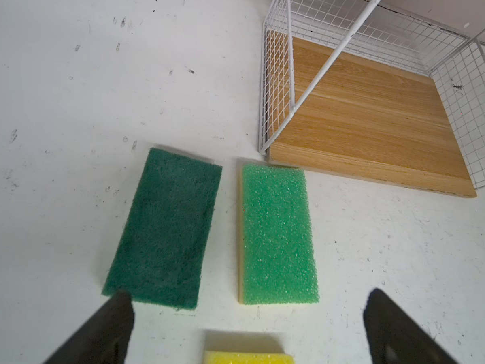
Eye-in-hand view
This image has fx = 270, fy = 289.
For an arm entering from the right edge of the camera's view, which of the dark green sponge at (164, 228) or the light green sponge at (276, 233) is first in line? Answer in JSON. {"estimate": "the light green sponge"}
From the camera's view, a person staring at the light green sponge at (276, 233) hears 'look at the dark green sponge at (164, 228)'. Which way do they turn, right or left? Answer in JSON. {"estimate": "left"}
